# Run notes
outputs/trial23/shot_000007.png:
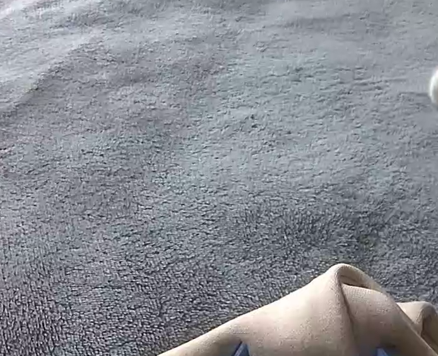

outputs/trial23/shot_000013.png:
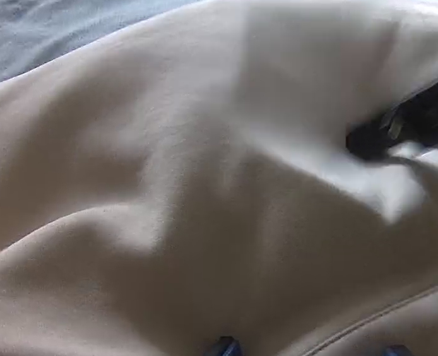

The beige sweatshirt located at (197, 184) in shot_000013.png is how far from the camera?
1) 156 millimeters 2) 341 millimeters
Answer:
1)
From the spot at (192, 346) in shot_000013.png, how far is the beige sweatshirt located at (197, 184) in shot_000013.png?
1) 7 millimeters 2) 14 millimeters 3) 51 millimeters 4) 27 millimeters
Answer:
3)
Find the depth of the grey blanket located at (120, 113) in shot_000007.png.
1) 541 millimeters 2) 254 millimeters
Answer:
2)
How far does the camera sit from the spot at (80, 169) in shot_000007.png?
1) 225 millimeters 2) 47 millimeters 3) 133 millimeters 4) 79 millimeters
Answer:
1)
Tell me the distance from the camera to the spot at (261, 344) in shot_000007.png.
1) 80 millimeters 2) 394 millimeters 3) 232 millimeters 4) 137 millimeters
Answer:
4)
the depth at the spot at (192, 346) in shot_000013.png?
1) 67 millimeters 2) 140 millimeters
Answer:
2)
